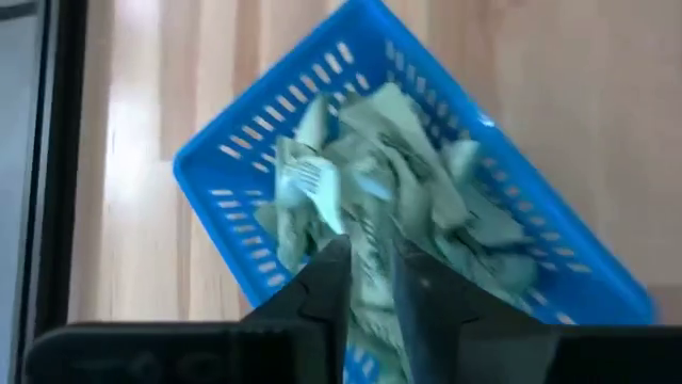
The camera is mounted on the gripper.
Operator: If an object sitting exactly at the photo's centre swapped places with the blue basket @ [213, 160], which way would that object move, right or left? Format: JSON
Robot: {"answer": "left"}
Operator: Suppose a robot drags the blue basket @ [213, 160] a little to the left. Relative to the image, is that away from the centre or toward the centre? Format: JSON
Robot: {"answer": "away from the centre"}
